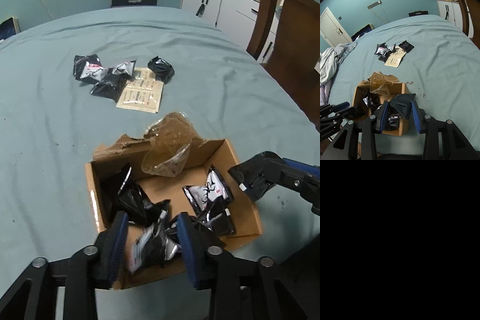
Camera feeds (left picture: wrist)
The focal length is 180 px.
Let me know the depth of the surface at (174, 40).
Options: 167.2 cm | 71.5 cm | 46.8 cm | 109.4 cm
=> 46.8 cm
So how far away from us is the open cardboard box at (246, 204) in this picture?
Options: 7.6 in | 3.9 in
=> 7.6 in
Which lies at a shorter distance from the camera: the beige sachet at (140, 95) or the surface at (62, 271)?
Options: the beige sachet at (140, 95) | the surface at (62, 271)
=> the surface at (62, 271)
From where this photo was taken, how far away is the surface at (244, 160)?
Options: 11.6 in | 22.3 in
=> 11.6 in
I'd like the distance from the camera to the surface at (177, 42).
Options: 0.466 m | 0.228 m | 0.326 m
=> 0.466 m
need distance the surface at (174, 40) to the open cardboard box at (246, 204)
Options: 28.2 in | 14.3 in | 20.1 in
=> 20.1 in
